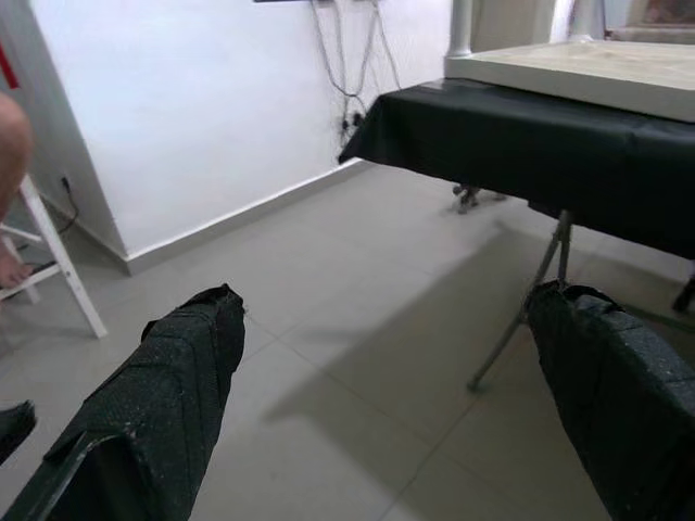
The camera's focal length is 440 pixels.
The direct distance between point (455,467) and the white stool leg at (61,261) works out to one hundred five centimetres.
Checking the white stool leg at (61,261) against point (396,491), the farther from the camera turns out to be the white stool leg at (61,261).
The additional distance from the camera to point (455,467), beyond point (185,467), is seventy-five centimetres.
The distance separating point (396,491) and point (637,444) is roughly eighty-three centimetres.
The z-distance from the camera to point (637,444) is seven centimetres.
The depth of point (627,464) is seven centimetres.
